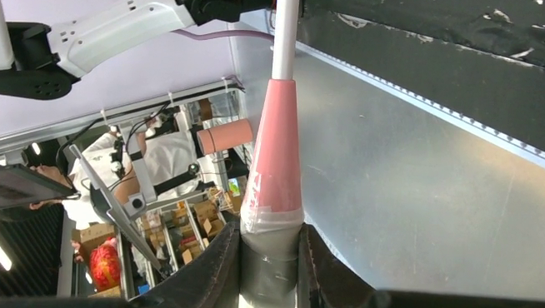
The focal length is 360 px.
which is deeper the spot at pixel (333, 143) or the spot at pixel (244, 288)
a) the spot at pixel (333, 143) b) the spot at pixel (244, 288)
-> a)
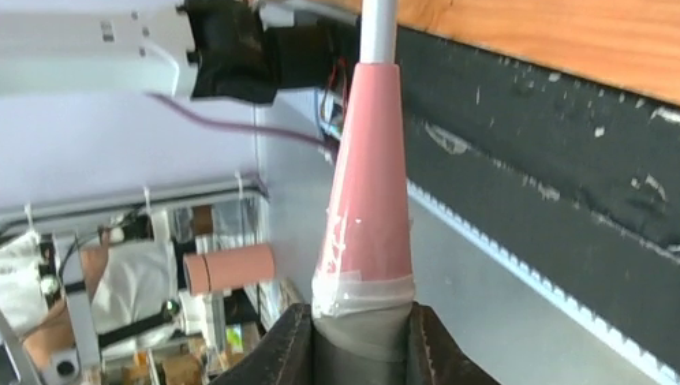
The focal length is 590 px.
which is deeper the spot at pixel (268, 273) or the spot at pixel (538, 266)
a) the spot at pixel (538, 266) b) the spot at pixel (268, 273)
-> b)
